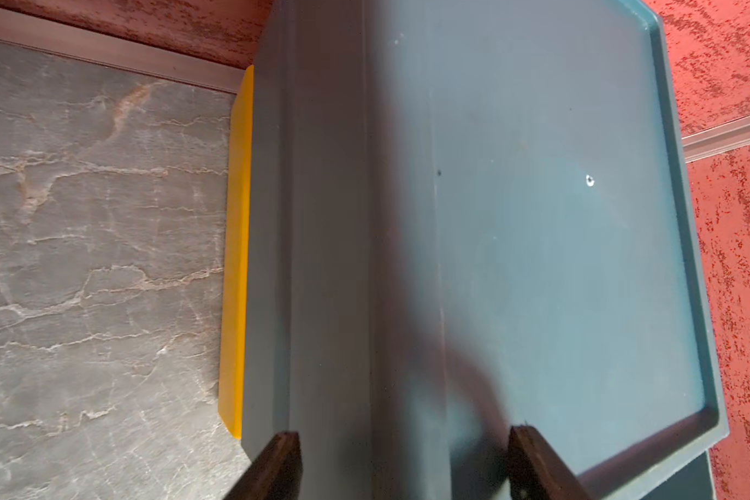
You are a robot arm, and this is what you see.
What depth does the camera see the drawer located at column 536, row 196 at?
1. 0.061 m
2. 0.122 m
2.
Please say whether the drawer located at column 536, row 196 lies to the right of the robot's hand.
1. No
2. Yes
2.
